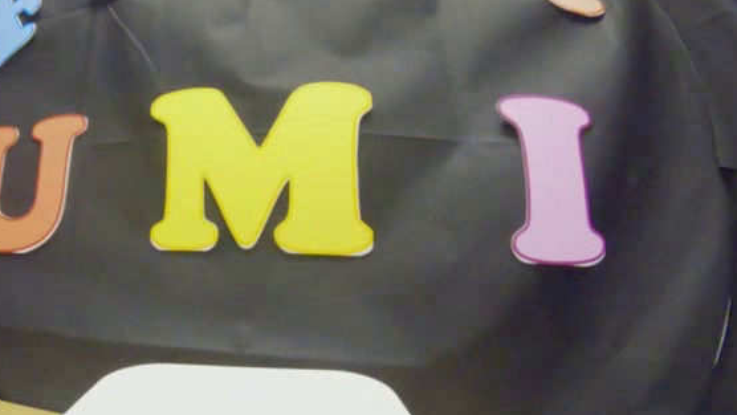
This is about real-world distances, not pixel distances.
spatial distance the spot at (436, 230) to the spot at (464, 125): 19.8 cm
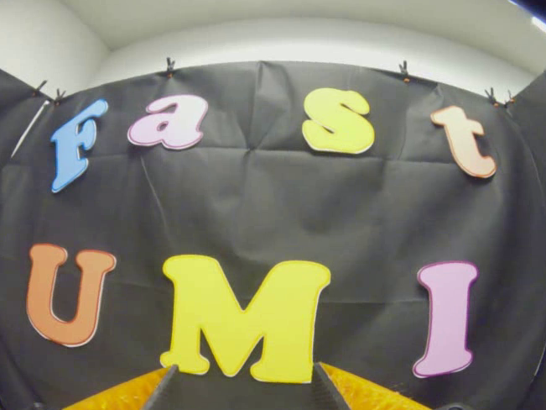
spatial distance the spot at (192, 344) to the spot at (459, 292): 61.0 cm
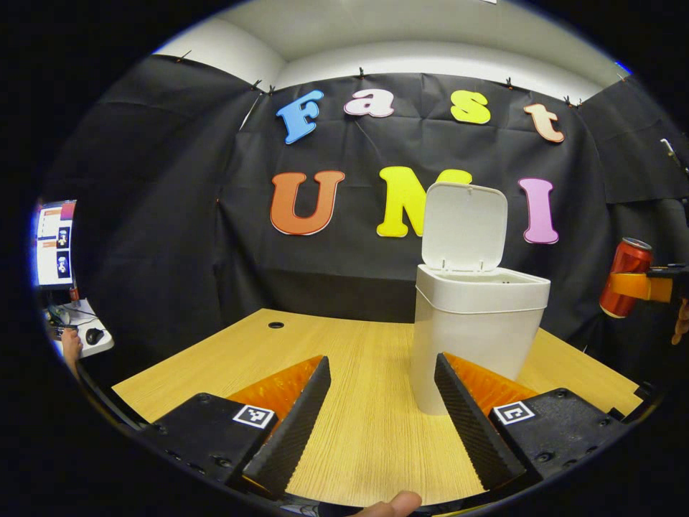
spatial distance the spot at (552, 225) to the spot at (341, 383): 89.6 cm
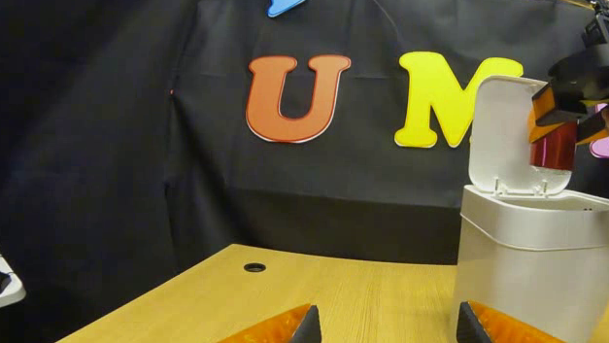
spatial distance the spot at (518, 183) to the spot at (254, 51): 78.4 cm
